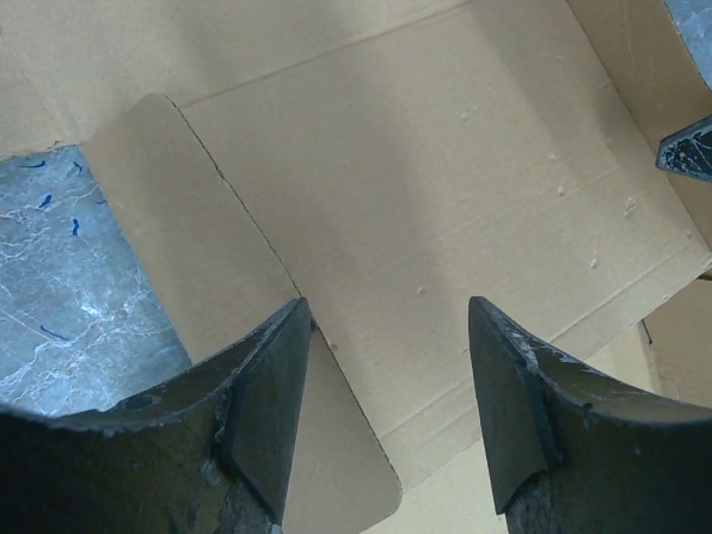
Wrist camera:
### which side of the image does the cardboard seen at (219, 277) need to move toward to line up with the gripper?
right

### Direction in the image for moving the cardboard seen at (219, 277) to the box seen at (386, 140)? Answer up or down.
up

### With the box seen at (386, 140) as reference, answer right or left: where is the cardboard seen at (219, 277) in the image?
left

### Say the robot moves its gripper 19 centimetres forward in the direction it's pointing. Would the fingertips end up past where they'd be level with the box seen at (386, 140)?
yes

